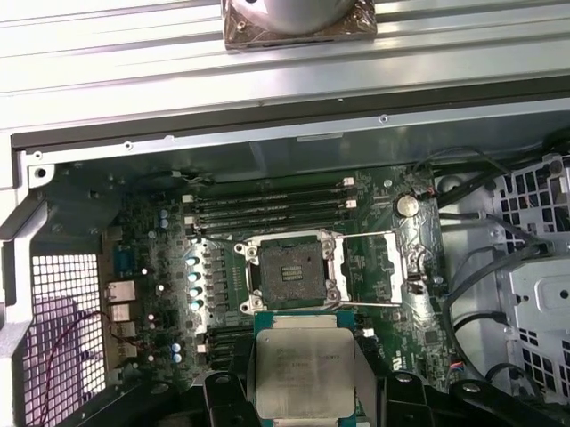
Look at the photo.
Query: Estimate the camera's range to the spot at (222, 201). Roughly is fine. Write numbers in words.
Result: Thirty-four centimetres
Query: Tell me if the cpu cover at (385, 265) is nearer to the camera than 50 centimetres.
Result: Yes
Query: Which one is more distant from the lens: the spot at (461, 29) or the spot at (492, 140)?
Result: The spot at (461, 29)
